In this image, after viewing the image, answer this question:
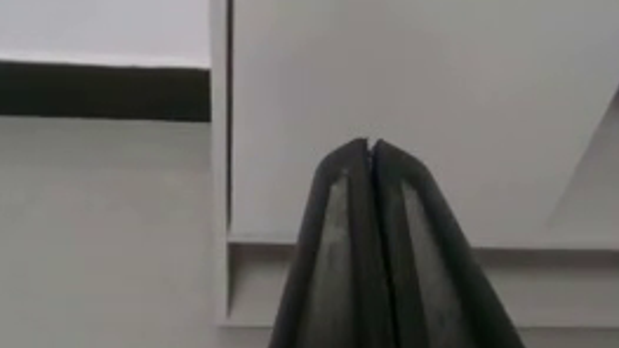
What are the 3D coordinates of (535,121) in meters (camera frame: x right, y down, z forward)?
(0.120, -0.028, 0.409)

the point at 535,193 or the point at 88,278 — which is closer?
the point at 535,193

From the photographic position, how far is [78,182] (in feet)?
2.036

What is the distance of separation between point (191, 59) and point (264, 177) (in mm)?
243

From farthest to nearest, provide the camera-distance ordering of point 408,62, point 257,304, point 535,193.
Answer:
point 257,304 → point 535,193 → point 408,62

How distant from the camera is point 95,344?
1.771ft

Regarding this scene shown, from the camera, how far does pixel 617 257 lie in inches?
23.82

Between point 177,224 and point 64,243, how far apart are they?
0.287ft

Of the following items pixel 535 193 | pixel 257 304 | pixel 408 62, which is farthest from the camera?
pixel 257 304

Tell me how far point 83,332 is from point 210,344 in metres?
0.092

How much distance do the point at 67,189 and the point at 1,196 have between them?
0.051 m

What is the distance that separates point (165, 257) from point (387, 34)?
11.83 inches

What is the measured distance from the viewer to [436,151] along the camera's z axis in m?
0.421

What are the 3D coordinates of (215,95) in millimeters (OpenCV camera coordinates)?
(-47, -39, 377)

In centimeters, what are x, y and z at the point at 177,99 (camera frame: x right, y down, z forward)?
(-11.3, -6.3, 65.0)

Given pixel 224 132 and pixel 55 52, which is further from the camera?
pixel 55 52

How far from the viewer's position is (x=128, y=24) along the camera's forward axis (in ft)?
1.995

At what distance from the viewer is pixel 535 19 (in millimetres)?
359

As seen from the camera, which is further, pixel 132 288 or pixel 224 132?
pixel 132 288

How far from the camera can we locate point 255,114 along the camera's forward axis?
389 mm

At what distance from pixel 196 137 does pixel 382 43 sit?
32.3 centimetres

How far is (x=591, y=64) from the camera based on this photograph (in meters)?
0.383

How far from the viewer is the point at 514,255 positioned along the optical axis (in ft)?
1.955
